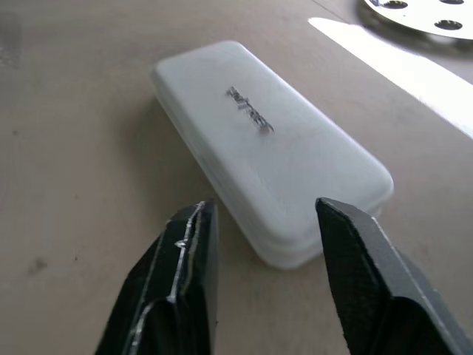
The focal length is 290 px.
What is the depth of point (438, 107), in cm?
22.3
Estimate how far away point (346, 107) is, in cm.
22.8
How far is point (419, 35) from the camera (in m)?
0.285
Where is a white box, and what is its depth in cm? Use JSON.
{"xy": [270, 144], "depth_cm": 16.9}
